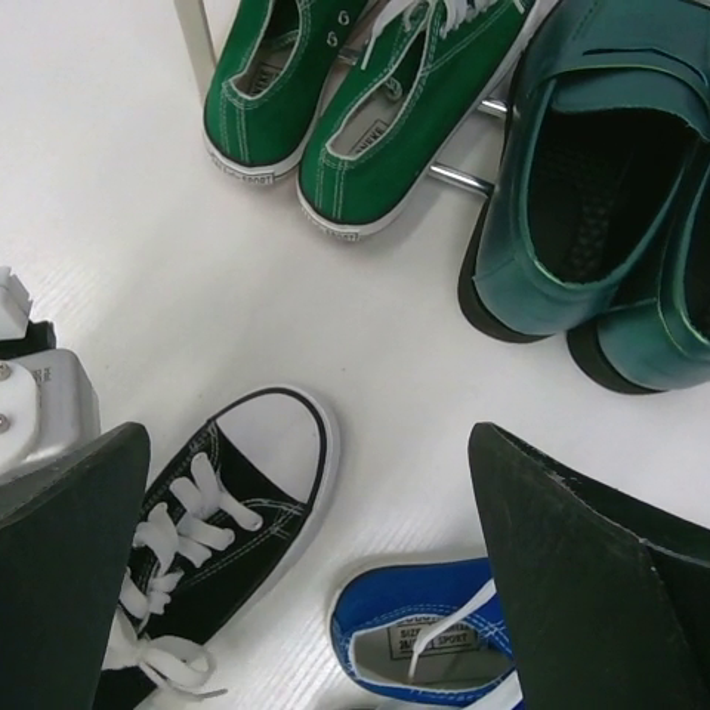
Compared with the blue sneaker at (422, 639), which side edge of the frame is the black sneaker at (231, 511) farther from, left or right?
=> right
If the photo is trimmed a little at a time from the bottom, which of the dark green loafer at (610, 92) or the blue sneaker at (422, 639) gets cut off first?
=> the blue sneaker
Suppose the image is a map with north at the bottom. Is the dark green loafer at (610, 92) north of the blue sneaker at (422, 639)?
=> no
Turning the picture a quarter turn counterclockwise, is the dark green loafer at (610, 92) then above or below the blue sneaker at (422, 639)?
=> above
Sideways bump of the black sneaker at (231, 511) with the gripper: leading edge is right or left, camera view?
=> left
Swinging the camera right or left would put the dark green loafer at (610, 92) closer to the centre of view. Which is it?
=> right
